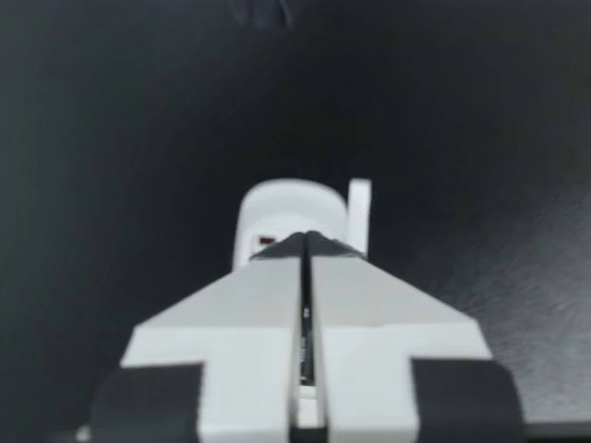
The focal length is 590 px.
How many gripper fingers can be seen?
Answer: Two gripper fingers can be seen.
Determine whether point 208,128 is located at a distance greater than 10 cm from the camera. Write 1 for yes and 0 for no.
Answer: 1
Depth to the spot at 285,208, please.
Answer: About 25.6 cm.
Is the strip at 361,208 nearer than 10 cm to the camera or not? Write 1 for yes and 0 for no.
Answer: 0
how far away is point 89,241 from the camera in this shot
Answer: About 27.1 cm.
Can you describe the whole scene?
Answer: A gripper with pale fingers reaches in from the bottom of the view over a dark surface. Beyond its tips is a white item with a rounded end, with a narrow white piece beside it. The rest of the surface is mostly bare, apart from a small blurry shape at the top edge.
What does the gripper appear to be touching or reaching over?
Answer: A white object with a rounded end
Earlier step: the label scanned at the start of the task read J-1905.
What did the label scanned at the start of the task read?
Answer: The label read J-1905.
